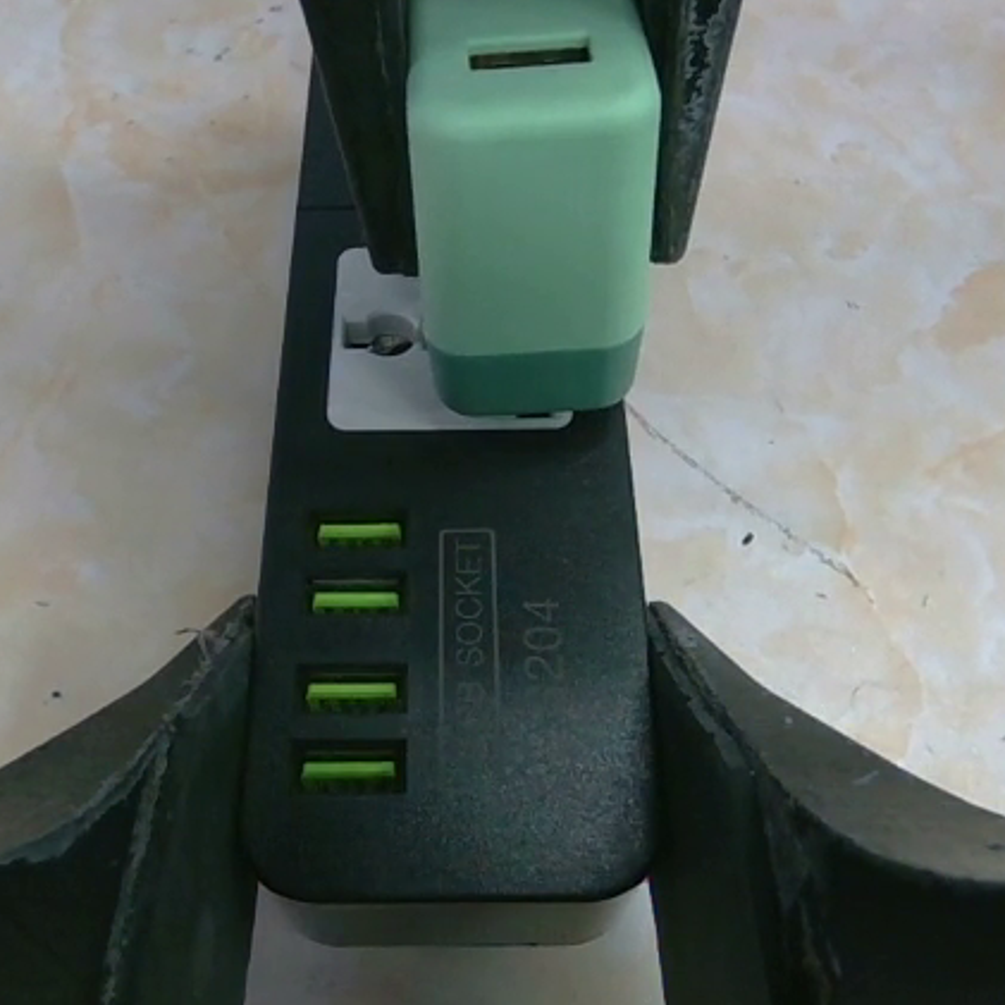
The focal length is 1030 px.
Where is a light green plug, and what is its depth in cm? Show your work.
Position in the image: (533, 75)
Edge pixels: (414, 176), (655, 161)
Size in pixels = √((655 - 414)² + (176 - 161)²) = 241 px
True size ≈ 2.5 cm
Distance = focal length · true size / size in pixels = 1030 · 2.5 / 241 = 10.7 cm
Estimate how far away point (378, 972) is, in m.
0.150
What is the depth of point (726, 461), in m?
0.192
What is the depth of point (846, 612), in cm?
17.8
